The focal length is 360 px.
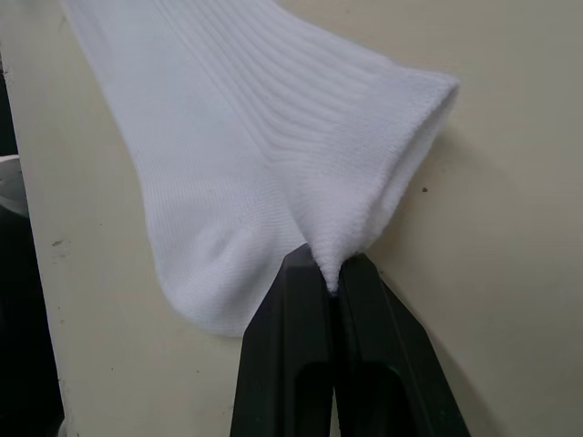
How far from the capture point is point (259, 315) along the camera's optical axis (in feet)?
0.229

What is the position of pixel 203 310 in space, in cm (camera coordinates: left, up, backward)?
(2.4, -2.6, -9.8)

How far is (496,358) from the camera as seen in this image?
8.2cm

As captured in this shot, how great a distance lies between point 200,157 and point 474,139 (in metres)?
0.085

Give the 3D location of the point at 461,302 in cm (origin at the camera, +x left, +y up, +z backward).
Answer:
(-4.2, -2.1, -8.7)

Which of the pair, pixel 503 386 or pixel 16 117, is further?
pixel 16 117

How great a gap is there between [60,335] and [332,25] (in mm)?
140

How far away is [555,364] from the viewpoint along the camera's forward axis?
0.261ft

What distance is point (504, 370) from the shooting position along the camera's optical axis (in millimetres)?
81

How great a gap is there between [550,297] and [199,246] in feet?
0.302

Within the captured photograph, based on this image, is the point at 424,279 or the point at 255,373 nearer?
the point at 255,373

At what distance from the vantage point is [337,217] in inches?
3.25

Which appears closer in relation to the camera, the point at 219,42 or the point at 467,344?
the point at 467,344

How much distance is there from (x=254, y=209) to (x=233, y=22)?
8.5 centimetres

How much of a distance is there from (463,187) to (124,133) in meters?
0.122

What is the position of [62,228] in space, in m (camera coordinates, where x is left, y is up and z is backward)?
(0.085, -0.004, -0.131)

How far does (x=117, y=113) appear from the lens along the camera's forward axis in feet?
0.468

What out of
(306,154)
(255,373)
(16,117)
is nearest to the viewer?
(255,373)

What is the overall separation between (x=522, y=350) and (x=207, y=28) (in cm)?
15.3

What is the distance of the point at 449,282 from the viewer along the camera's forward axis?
0.291 ft

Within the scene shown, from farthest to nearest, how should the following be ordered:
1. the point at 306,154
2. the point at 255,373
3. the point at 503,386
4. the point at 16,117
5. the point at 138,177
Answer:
the point at 16,117, the point at 138,177, the point at 306,154, the point at 503,386, the point at 255,373

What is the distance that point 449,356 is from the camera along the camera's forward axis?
0.277 ft

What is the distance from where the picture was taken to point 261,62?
0.428 feet
